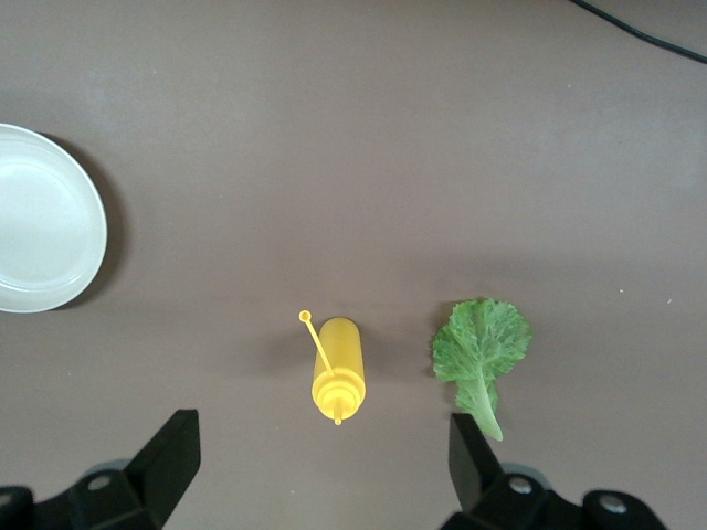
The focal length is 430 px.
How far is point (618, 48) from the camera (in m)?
0.453
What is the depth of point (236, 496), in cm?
55.7
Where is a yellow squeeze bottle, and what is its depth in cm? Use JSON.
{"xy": [339, 383], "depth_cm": 36.4}
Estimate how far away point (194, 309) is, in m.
0.497
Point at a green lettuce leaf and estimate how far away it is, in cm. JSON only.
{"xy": [484, 337], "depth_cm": 50.2}
